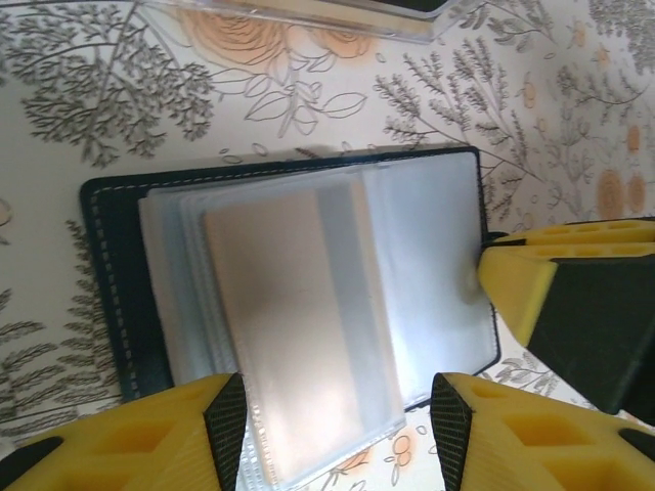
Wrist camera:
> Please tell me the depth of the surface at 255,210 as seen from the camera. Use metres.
0.117 metres.
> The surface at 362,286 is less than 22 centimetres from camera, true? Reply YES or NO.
YES.
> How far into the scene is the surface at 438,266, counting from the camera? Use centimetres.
16.4 centimetres.
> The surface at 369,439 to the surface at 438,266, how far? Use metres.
0.071 metres.
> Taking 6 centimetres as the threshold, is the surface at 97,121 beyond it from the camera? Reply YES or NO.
YES.
